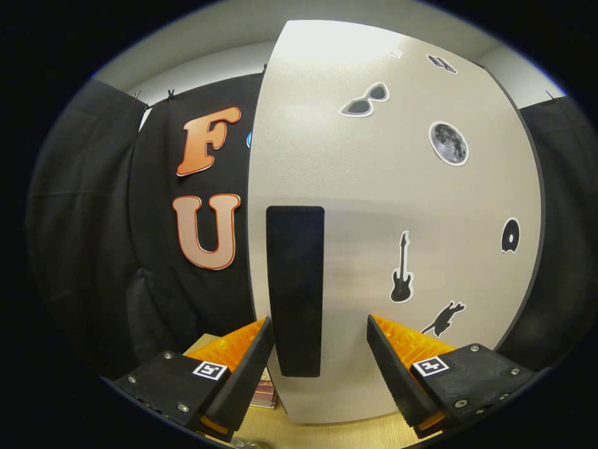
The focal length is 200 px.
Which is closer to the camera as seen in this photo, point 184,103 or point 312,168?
point 312,168

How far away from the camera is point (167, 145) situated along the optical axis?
2.076 feet

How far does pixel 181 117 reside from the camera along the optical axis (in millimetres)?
631

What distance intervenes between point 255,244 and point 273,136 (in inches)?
3.55

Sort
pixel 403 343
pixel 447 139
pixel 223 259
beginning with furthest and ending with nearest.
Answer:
pixel 223 259 > pixel 447 139 > pixel 403 343

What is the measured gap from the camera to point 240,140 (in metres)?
0.578

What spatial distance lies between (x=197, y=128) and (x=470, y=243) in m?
0.839

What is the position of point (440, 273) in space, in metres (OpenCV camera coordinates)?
(0.119, 0.047, 0.134)

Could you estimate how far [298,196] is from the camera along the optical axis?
0.132 meters

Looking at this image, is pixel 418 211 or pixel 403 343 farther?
pixel 418 211

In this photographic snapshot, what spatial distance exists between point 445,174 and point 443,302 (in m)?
0.131

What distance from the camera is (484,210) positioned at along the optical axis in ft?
0.424

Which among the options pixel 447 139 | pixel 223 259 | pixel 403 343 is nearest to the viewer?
pixel 403 343

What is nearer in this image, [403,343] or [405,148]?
[403,343]

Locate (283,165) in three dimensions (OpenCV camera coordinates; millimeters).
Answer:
(-12, -47, 135)

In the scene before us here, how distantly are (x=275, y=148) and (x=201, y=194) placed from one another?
55.1cm

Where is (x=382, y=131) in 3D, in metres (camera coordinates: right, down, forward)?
(0.064, -0.085, 0.132)

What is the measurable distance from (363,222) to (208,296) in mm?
678

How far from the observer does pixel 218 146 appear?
58.6cm

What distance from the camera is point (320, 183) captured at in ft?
0.434

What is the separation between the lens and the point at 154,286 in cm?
50.5

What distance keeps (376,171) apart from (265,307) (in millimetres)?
140

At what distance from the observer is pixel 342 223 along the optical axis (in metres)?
0.133
